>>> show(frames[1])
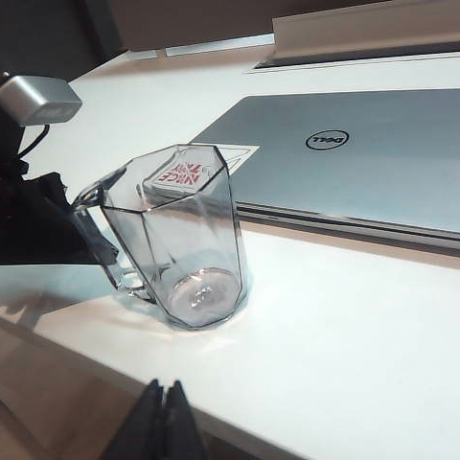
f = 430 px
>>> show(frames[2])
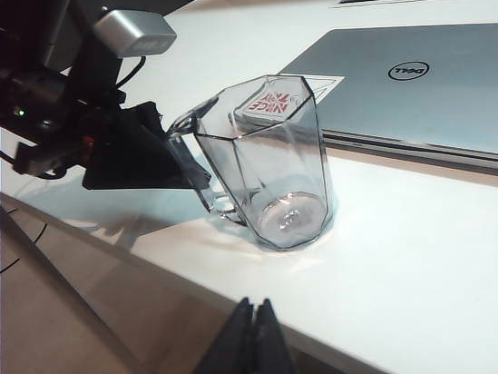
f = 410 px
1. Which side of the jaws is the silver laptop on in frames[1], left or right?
right
